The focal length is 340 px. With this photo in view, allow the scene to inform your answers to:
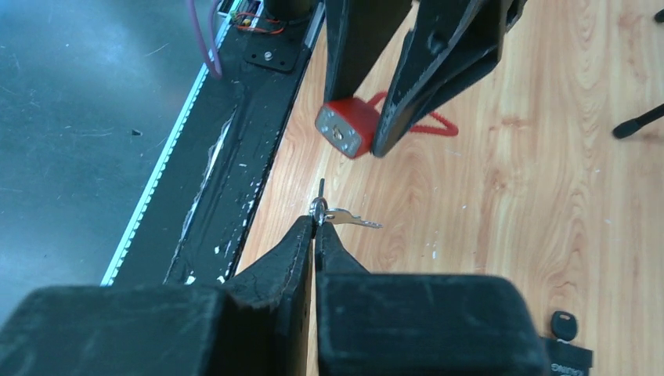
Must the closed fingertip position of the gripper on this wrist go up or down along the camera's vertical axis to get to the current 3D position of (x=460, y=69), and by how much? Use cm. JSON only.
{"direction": "up", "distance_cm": 7.2}

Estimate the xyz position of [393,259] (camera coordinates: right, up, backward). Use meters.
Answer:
(0.074, -0.084, -0.383)

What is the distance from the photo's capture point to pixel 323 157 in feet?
1.374

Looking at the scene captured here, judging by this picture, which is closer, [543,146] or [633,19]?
[543,146]

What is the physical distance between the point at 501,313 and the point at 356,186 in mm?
376

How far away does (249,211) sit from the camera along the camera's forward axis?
39.6cm

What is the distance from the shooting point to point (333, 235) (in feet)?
0.396

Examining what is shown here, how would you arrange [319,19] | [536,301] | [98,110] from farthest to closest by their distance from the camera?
[319,19] > [98,110] > [536,301]

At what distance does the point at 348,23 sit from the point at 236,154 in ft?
0.958

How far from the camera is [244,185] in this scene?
40.5cm

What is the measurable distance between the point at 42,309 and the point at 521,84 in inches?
21.13

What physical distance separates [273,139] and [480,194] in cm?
26.4

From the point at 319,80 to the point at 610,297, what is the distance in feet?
1.416

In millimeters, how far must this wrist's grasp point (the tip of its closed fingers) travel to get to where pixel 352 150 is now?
51

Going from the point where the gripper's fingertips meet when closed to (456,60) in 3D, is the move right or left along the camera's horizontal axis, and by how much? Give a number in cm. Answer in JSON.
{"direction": "right", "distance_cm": 6.5}

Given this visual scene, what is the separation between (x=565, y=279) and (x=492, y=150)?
0.171 meters

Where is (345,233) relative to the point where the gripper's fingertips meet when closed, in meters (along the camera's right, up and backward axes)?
(0.026, -0.036, -0.242)

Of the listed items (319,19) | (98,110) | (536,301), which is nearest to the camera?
(536,301)

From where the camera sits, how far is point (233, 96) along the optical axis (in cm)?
43.6

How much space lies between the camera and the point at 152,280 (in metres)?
0.368

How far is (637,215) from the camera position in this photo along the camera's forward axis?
405 millimetres

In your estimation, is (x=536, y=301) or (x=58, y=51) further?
(x=58, y=51)

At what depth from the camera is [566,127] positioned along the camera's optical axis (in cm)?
43.9

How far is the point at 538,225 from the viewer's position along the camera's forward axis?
39.8 centimetres

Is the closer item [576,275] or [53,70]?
[576,275]

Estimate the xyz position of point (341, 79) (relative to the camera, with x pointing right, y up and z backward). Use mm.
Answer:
(7, 57, -181)

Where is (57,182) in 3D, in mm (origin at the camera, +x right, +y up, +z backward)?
(-324, 4, -397)
